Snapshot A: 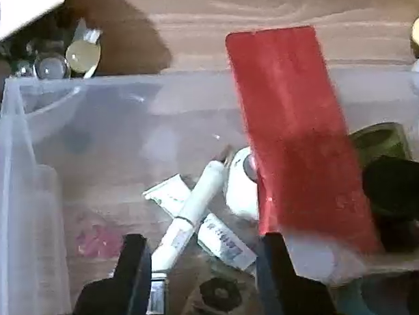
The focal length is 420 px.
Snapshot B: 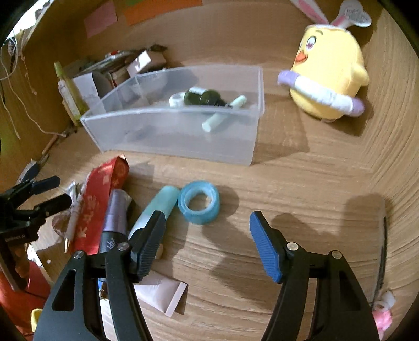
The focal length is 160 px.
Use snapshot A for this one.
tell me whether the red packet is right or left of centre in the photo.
right

